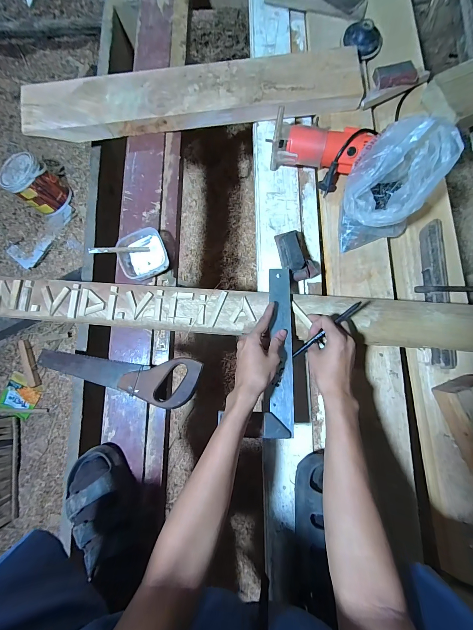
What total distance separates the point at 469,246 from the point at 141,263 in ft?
4.144

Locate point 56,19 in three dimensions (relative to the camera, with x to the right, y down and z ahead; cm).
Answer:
(-103.6, -169.7, 154.8)

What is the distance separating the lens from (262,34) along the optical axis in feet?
2.183

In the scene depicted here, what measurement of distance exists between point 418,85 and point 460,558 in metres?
0.979

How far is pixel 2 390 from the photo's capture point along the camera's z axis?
1.185 m

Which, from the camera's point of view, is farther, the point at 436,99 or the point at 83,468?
the point at 436,99

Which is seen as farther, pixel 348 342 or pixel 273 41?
pixel 273 41

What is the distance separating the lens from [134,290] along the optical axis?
549 millimetres

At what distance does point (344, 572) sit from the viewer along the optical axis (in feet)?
1.014

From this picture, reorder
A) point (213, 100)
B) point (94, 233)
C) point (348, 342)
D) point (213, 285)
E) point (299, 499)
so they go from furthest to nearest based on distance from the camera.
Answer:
1. point (213, 285)
2. point (94, 233)
3. point (213, 100)
4. point (299, 499)
5. point (348, 342)

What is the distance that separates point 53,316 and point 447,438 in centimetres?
81.6

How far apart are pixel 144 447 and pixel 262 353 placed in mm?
319

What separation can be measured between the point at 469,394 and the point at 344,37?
0.825 metres

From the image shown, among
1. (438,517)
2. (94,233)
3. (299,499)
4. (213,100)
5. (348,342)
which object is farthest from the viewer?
(94,233)

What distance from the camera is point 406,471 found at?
50.5cm

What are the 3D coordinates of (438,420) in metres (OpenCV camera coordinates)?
(0.390, 0.203, 0.519)

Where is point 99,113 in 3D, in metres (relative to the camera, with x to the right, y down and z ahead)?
(-0.302, -0.444, 0.593)

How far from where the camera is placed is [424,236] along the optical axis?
0.550 m

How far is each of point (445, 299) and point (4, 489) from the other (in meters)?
1.617

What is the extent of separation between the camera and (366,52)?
634 mm

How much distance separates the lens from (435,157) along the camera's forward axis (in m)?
0.462

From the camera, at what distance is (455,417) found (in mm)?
482
